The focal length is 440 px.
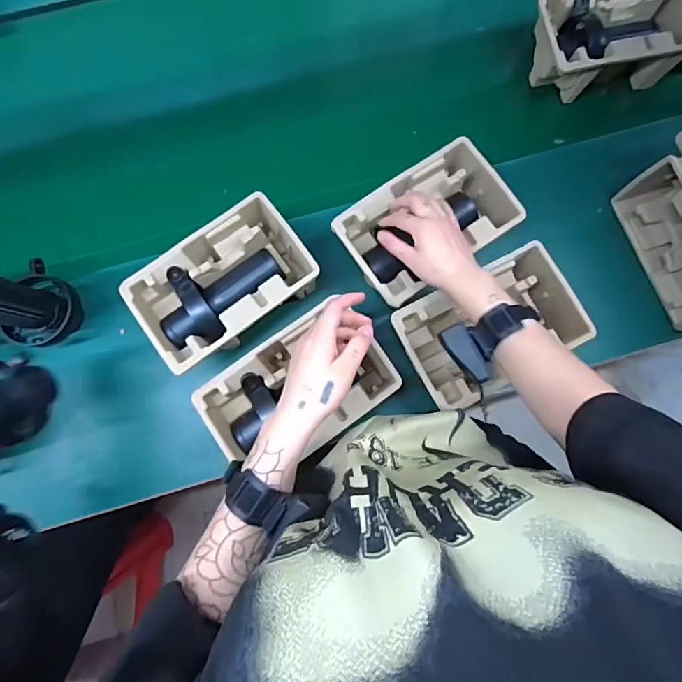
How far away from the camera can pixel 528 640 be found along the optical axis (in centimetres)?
19.2

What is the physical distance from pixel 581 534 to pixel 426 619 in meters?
0.091

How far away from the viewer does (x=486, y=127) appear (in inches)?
31.49

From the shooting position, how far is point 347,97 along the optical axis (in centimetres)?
86.0

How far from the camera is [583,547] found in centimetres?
22.2

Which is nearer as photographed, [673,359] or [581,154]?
[581,154]

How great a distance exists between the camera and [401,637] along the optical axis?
8.13 inches

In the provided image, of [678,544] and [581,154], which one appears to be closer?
[678,544]

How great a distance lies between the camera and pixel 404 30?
792 millimetres

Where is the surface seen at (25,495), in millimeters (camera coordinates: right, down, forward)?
(-442, 213, 654)

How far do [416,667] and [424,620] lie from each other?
0.061 ft

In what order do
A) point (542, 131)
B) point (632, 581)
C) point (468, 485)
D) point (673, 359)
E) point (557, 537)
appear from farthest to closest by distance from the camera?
point (673, 359) > point (542, 131) > point (468, 485) > point (557, 537) > point (632, 581)

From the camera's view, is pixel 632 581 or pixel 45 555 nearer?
pixel 632 581

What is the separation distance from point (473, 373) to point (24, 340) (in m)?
0.594

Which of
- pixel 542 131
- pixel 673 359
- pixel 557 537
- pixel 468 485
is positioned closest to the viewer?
pixel 557 537

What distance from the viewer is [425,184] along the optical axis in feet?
1.949

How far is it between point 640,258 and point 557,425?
40.0 cm

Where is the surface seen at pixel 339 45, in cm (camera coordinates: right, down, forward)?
(0.0, -58.8, 82.0)

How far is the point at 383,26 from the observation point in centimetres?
80.0

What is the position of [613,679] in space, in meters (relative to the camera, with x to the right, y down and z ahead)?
(0.103, 0.126, 0.174)

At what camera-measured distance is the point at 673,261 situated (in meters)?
0.602

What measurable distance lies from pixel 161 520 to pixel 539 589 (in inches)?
35.91

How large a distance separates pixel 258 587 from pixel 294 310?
440 millimetres
